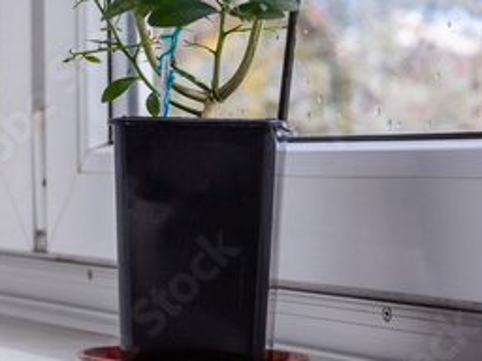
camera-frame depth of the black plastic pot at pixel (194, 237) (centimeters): 129.7
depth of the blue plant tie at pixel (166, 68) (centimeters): 136.6
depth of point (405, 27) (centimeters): 144.9
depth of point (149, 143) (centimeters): 131.7
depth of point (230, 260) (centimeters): 129.5
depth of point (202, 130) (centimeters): 129.9
